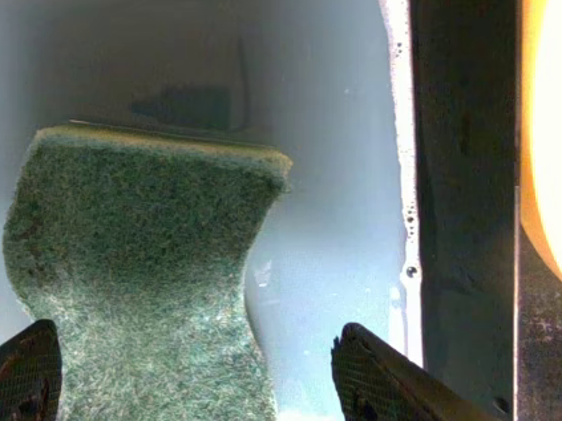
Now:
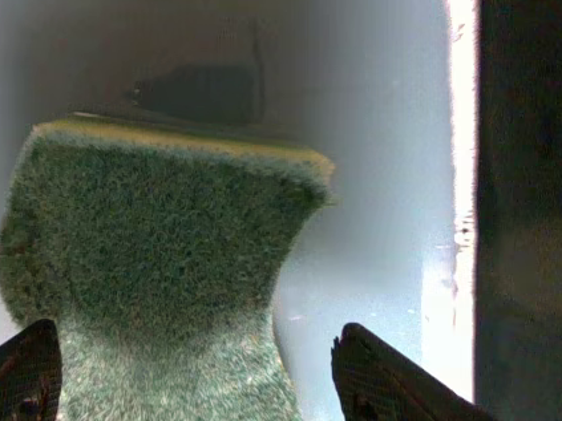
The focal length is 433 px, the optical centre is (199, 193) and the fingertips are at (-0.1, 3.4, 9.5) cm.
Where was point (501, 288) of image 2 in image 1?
[440, 268]
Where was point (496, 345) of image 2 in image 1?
[438, 317]
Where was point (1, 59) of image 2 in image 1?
[8, 73]
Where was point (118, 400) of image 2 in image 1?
[110, 369]
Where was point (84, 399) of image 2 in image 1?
[80, 370]
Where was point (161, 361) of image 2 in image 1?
[147, 330]
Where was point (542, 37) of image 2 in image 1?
[458, 58]
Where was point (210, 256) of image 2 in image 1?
[188, 239]
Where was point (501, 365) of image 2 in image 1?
[442, 333]
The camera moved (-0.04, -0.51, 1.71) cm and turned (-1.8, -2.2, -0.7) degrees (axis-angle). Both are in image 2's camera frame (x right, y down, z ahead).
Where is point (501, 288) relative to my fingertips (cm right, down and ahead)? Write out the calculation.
In image 1: (440, 268)
Lens distortion: small
Corrected for the turn = (440, 268) rotated by (1.8, 2.2, 0.7) degrees = (460, 259)
Disparity in x = 460 − 501 = -41 px
Pixels from centre = 460 − 199 = 261 px
Depth = (focal length × move right − pixels from centre × move ahead) ÷ disparity = (433 × (-0.04) − 261 × 1.71) ÷ (-41) = (-17.32 − 446.31) ÷ (-41) = -463.63 ÷ (-41) = 11.3 cm
Right of the camera = (x − centre x) × depth ÷ focal length = (501 − 199) × 11.3 ÷ 433 = 7.9 cm
Down from the camera = (y − centre y) × depth ÷ focal length = (288 − 193) × 11.3 ÷ 433 = 2.5 cm
Offset = (right, down, depth) − fingertips = (7.9, 2.5, 11.3) − (-0.1, 3.4, 9.5) = (8.0, -0.9, 1.8) cm
Between the fingers? no
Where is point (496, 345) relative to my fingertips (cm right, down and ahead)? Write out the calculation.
In image 1: (438, 317)
Lens distortion: small
Corrected for the turn = (438, 317) rotated by (1.8, 2.2, 0.7) degrees = (456, 308)
Disparity in x = 456 − 496 = -40 px
Pixels from centre = 456 − 199 = 257 px
Depth = (focal length × move right − pixels from centre × move ahead) ÷ disparity = (433 × (-0.04) − 257 × 1.71) ÷ (-40) = (-17.32 − 439.47) ÷ (-40) = -456.79 ÷ (-40) = 11.4 cm
Right of the camera = (x − centre x) × depth ÷ focal length = (496 − 199) × 11.4 ÷ 433 = 7.8 cm
Down from the camera = (y − centre y) × depth ÷ focal length = (345 − 193) × 11.4 ÷ 433 = 4.0 cm
Offset = (right, down, depth) − fingertips = (7.8, 4.0, 11.4) − (-0.1, 3.4, 9.5) = (7.9, 0.6, 1.9) cm
Between the fingers? no
